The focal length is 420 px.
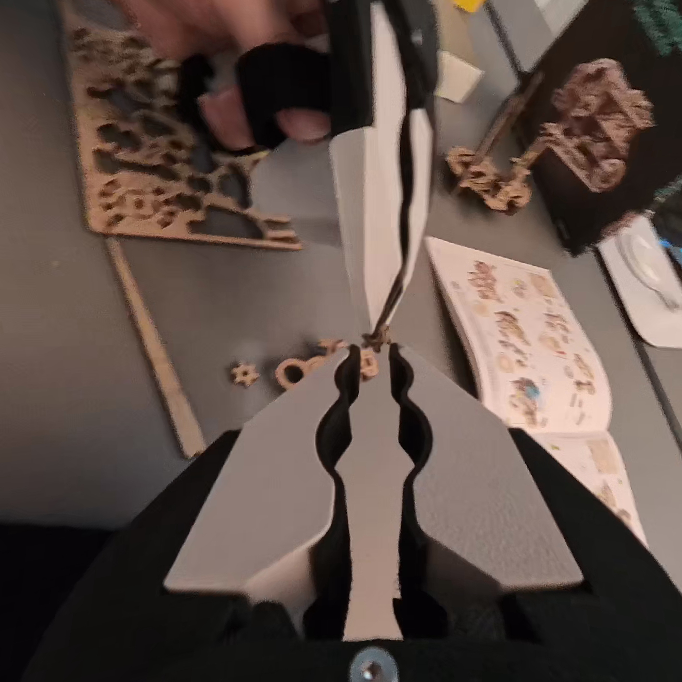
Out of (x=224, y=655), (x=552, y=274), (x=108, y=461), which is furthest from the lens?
(x=552, y=274)

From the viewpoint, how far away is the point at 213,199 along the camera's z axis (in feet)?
0.766

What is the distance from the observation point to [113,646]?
0.183ft

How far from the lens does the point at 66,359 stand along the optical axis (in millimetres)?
172

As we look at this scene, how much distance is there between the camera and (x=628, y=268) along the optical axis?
17.64 inches

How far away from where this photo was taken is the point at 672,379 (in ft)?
1.303

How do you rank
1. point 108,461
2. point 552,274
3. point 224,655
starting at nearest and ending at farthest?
1. point 224,655
2. point 108,461
3. point 552,274

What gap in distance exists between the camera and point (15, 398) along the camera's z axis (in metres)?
0.158

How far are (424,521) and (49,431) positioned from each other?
14.8 cm

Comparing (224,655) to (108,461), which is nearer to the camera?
(224,655)

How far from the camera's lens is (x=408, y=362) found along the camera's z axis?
118mm

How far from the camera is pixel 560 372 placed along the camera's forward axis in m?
0.286

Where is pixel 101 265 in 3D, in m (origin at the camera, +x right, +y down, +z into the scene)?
(-0.101, -0.031, 0.196)

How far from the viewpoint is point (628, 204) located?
0.350 metres

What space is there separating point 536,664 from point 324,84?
0.533 feet

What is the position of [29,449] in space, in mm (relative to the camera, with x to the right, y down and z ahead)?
(-107, 39, 153)

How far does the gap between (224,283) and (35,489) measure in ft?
0.379

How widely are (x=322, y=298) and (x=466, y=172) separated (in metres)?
0.167

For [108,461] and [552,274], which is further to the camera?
[552,274]

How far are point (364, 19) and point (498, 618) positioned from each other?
15.3 centimetres

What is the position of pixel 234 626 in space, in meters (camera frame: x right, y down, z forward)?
(-0.015, 0.042, 0.058)

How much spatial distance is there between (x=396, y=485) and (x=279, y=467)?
5.44 inches
